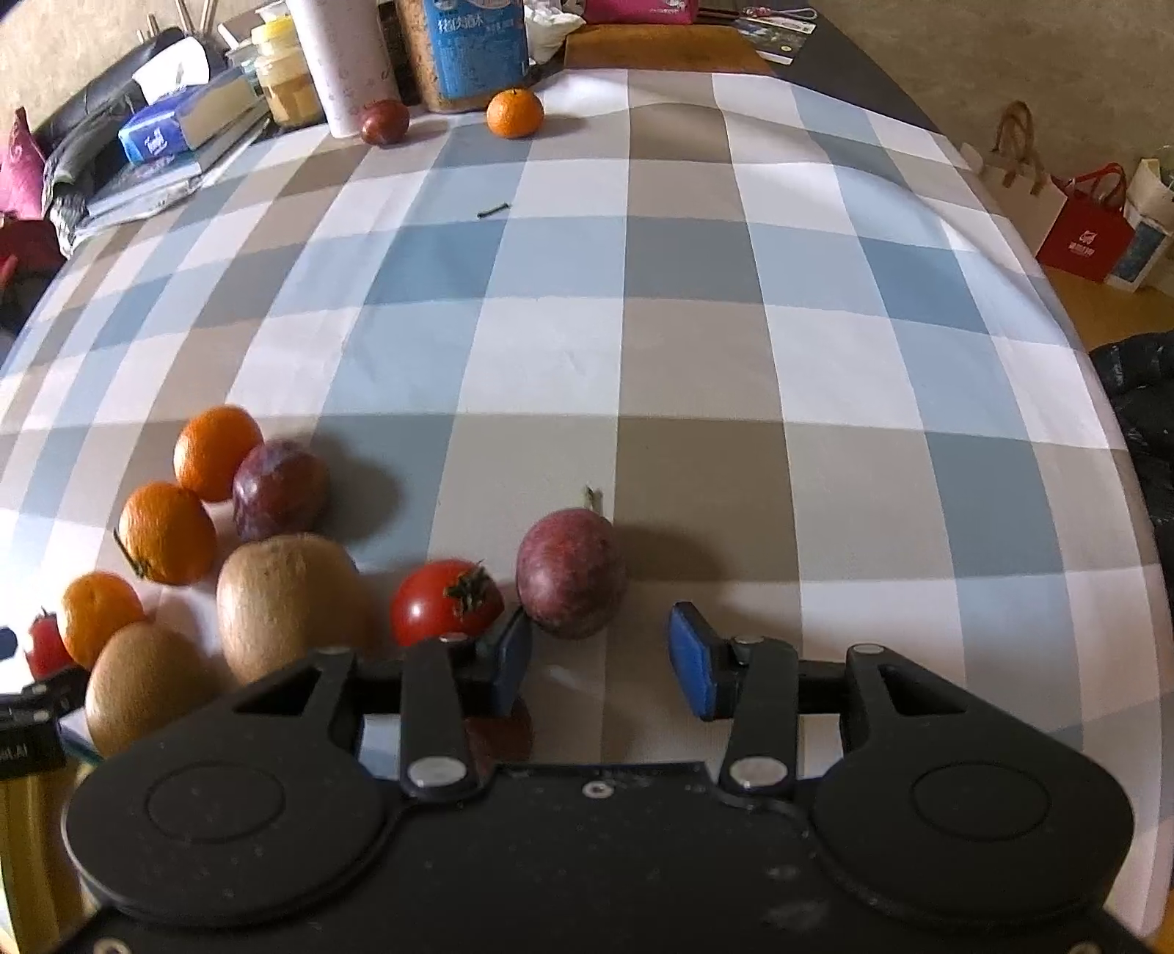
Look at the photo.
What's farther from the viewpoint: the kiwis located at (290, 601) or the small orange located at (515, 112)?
small orange
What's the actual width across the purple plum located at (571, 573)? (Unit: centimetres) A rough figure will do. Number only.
3
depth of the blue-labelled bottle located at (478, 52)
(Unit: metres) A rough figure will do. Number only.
0.29
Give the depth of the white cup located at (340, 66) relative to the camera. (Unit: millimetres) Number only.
284
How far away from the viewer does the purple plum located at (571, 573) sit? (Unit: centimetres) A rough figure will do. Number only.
14
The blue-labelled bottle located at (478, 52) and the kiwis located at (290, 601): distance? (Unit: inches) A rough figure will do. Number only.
15
